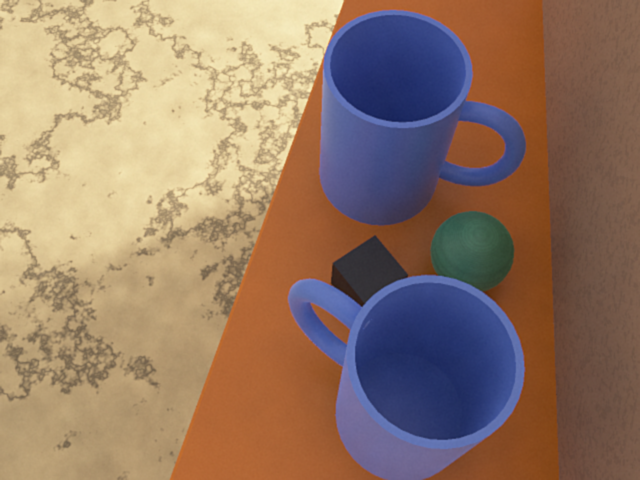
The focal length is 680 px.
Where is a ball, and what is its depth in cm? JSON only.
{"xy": [473, 250], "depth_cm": 33.6}
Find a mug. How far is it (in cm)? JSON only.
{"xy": [400, 87], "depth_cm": 37.7}
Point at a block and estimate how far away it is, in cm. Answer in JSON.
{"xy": [366, 271], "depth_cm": 34.4}
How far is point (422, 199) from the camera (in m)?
0.375
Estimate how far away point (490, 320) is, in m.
0.266
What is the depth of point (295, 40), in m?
1.532
